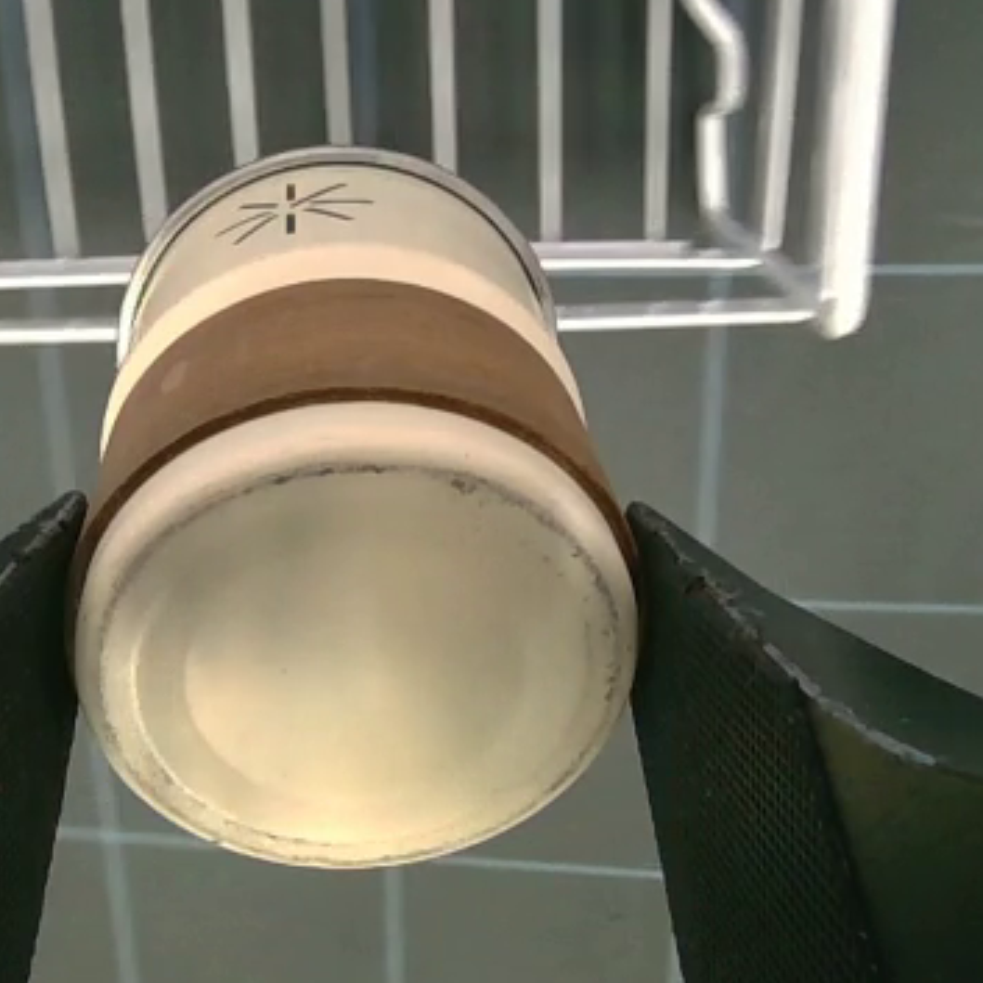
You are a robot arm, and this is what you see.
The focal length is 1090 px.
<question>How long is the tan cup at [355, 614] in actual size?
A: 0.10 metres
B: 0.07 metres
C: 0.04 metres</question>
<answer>A</answer>
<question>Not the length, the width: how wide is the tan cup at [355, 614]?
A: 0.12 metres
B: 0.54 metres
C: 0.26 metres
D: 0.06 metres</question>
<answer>D</answer>
